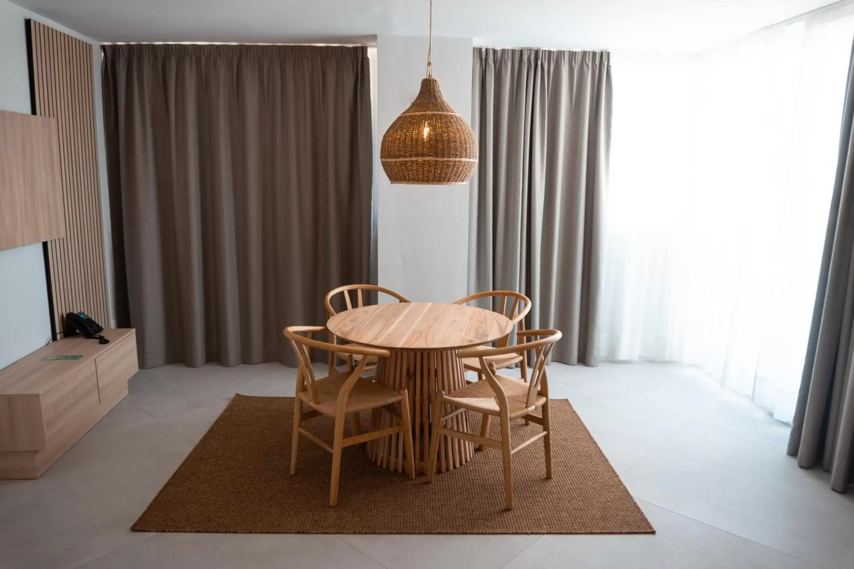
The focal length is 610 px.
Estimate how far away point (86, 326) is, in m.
4.02
